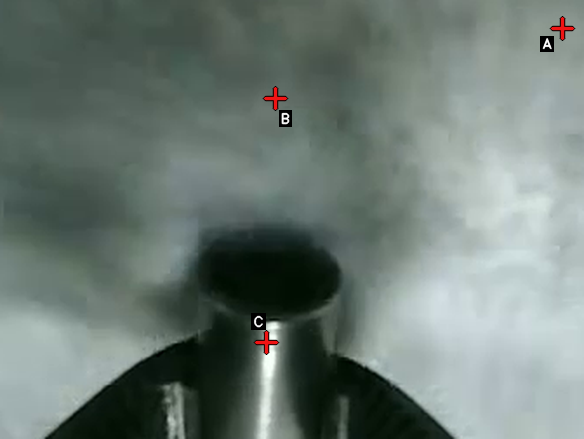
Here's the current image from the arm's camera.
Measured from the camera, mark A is 10.9 centimetres away.
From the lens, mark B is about 11.6 centimetres away.
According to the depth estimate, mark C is 10.7 centimetres from the camera.
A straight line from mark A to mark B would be 4.2 centimetres long.
